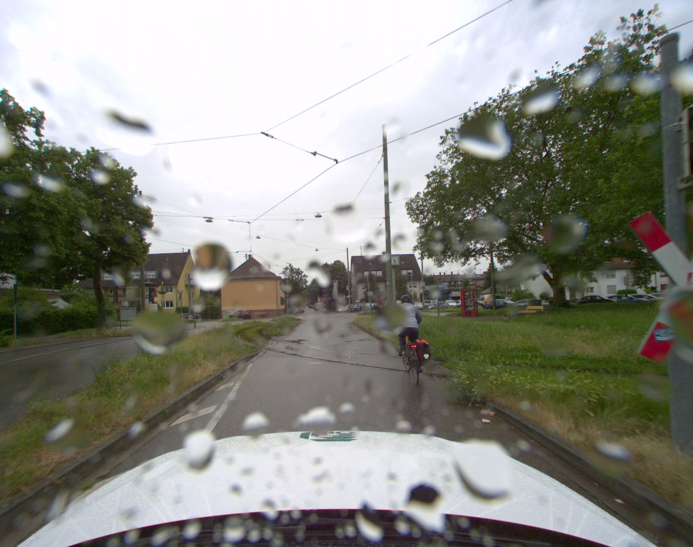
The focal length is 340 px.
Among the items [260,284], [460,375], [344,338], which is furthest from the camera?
[260,284]

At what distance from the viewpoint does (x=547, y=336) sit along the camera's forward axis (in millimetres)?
9539

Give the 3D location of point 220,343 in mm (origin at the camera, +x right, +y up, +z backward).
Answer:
(-3648, -1972, -9412)

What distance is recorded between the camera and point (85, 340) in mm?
18532

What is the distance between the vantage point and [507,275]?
2556 inches

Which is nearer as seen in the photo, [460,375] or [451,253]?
[460,375]

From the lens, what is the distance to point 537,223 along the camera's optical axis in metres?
31.3

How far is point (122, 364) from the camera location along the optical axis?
6323 millimetres

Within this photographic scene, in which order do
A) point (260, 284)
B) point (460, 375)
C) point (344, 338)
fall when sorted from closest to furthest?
1. point (460, 375)
2. point (344, 338)
3. point (260, 284)

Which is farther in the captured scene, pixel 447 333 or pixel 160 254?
pixel 160 254

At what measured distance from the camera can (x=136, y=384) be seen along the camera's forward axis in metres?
5.48

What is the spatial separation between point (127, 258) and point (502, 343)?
24377 millimetres

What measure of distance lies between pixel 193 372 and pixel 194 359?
1.68 metres

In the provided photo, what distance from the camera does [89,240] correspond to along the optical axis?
63.5 feet

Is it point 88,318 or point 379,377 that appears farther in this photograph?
point 88,318

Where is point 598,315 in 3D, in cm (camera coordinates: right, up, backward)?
(1319, -226, -1886)

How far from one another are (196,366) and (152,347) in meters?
1.65

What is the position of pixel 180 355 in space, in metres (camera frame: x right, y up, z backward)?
(-4.14, -2.00, -8.04)

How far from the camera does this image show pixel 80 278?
23.7 meters

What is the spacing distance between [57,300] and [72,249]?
1551cm

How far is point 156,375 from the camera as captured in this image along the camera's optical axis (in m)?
5.84

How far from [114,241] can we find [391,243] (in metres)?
17.7

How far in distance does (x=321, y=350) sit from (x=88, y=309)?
26.4m
